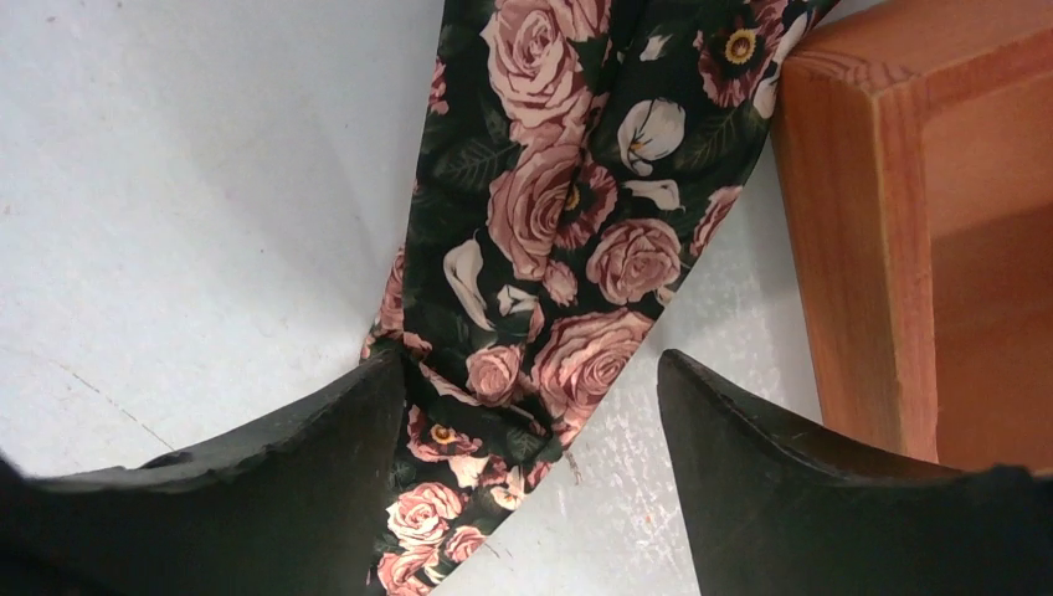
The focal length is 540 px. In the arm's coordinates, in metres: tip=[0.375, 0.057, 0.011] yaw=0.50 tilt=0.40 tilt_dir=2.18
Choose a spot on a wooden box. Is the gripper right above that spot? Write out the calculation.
Wooden box: pixel (857, 248)
Where the gripper would land: (529, 357)
Gap right in the picture ~ 0.063 m
Gap up in the picture ~ 0.048 m
Picture right, in the arm's axes = (cos(yaw), sin(yaw)) = (cos(0.50), sin(0.50)) = (0.878, 0.479)
Picture up, in the arm's axes = (-sin(yaw), cos(yaw)) = (-0.479, 0.878)
Move = gap right * picture right + gap up * picture up = 0.063 * (0.878, 0.479) + 0.048 * (-0.479, 0.878) = (0.032, 0.072) m
Target = tip + move = (0.375, 0.057) + (0.032, 0.072) = (0.407, 0.129) m
Length of the move = sqrt(0.032**2 + 0.072**2) = 0.079 m
Lined up (within 0.02 m)? 0.079 >= 0.02, so no
